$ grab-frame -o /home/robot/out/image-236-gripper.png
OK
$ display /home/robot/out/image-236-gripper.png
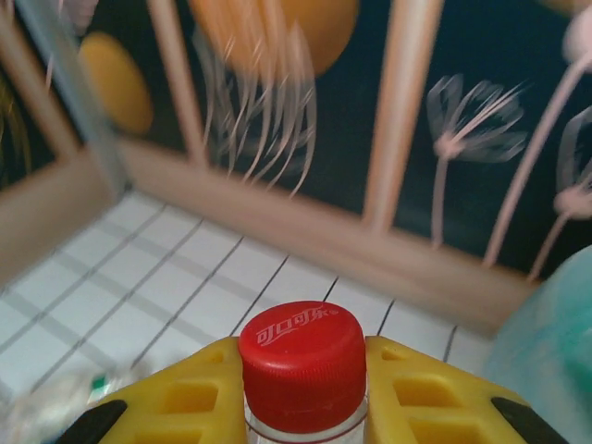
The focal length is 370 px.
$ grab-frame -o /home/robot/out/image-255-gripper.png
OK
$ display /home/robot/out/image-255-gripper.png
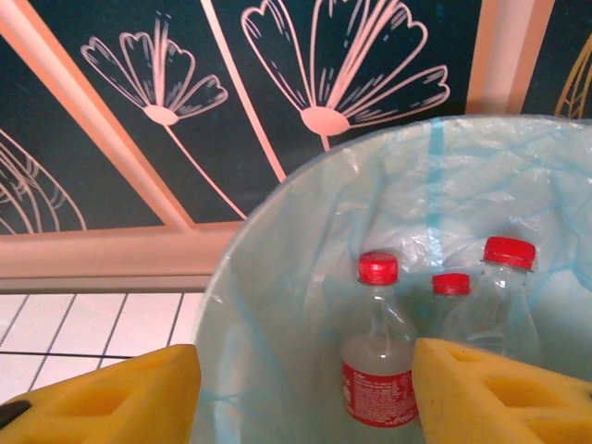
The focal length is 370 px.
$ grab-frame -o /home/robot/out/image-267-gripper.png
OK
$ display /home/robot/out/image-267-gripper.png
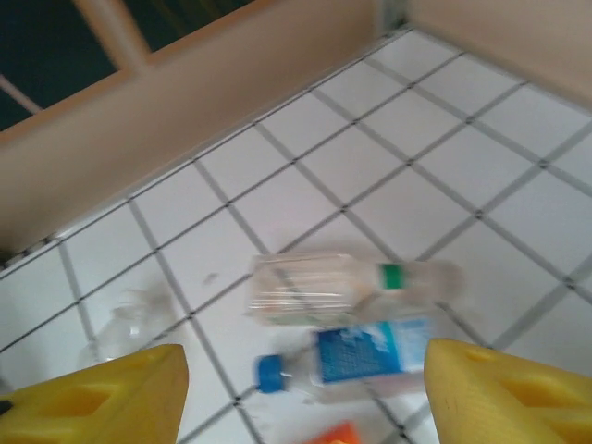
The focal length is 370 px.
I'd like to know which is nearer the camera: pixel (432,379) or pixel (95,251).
pixel (432,379)
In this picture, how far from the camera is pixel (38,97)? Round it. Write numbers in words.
forty-two centimetres
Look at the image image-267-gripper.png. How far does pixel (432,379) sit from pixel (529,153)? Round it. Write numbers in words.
forty-one centimetres
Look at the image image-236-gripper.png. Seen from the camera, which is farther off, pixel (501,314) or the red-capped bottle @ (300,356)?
pixel (501,314)
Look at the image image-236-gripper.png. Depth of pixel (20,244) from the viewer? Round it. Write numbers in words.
seventy centimetres
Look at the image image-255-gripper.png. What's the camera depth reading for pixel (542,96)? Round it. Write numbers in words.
twenty-eight centimetres
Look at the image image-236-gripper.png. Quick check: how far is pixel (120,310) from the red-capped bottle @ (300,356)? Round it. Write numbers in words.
sixty-one centimetres
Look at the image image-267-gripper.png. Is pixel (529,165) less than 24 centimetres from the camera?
no
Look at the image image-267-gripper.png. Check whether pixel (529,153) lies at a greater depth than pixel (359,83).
no
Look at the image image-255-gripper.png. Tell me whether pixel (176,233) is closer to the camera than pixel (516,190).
no
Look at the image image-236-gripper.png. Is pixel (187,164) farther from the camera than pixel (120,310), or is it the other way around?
pixel (187,164)
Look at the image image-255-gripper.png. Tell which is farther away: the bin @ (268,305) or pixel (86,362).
pixel (86,362)
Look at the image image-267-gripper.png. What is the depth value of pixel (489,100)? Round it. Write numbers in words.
forty-six centimetres
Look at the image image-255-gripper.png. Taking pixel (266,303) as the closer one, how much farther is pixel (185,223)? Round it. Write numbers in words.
twenty-five centimetres
